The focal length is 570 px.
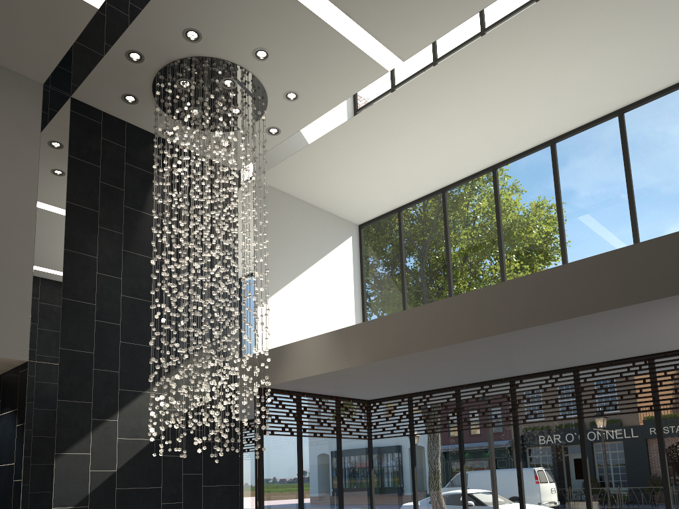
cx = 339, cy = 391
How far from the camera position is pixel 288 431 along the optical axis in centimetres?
810

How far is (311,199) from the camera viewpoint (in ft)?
29.9

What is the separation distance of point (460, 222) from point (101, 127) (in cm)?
504

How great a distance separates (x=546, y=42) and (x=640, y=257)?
2.93 m

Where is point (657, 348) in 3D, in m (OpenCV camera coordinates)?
(3.50, -0.47, 6.30)

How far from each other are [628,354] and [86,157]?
21.8ft

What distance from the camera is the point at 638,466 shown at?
21.7 ft

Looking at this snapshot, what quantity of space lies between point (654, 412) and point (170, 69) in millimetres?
6580

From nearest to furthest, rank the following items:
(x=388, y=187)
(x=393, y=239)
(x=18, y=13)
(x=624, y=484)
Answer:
(x=18, y=13) < (x=624, y=484) < (x=388, y=187) < (x=393, y=239)

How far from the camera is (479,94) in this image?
22.2ft

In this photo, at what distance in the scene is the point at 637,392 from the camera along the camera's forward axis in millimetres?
6620

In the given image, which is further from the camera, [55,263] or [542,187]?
[542,187]

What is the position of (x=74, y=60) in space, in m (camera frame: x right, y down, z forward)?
(-2.78, -3.48, 6.01)

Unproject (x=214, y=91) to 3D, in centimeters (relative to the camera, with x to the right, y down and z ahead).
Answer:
(-143, -344, 653)

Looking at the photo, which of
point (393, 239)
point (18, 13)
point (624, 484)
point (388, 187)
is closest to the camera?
point (18, 13)

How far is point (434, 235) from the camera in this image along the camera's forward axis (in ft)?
29.3

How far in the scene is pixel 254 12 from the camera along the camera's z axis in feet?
18.0

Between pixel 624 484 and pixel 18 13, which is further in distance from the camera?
pixel 624 484

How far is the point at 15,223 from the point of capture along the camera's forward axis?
594 centimetres

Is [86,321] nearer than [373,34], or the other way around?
[373,34]

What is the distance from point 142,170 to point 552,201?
5329 mm

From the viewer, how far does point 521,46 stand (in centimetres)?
602

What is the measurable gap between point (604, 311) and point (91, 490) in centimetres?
534
